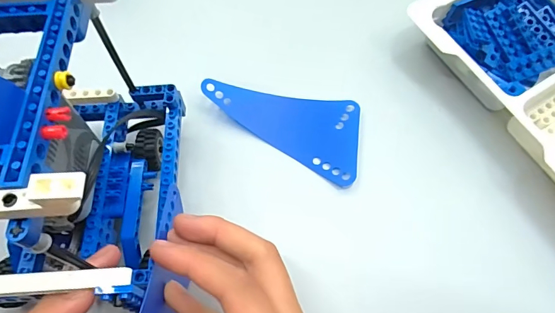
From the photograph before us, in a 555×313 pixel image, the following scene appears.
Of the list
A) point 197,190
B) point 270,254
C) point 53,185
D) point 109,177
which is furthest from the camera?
point 197,190

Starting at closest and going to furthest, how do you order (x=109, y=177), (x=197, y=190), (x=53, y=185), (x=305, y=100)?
(x=53, y=185) → (x=109, y=177) → (x=197, y=190) → (x=305, y=100)

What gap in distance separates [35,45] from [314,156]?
10.87 inches

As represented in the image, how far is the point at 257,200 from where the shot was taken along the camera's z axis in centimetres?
27.5

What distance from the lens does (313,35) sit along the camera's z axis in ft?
1.062

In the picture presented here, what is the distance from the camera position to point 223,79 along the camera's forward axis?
298mm

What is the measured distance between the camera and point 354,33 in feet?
1.062

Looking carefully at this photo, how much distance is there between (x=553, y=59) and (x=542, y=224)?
0.412 feet

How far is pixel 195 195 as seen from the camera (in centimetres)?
27.1

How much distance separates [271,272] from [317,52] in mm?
193

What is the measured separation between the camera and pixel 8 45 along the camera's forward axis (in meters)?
0.337

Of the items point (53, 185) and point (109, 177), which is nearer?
point (53, 185)

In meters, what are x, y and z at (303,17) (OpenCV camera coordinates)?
(0.022, -0.116, 0.329)

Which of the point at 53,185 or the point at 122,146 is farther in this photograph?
the point at 122,146

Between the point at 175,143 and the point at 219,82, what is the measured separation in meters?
0.069

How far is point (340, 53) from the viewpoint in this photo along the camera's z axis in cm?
31.7

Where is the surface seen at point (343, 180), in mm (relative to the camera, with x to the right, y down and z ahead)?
(46, 17, 277)

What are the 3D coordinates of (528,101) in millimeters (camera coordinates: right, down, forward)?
(176, -39, 277)

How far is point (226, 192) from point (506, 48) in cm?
23.9

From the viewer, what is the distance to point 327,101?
300mm

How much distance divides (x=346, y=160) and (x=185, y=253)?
0.463 ft

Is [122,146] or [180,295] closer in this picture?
[180,295]

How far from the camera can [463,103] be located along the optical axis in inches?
11.76
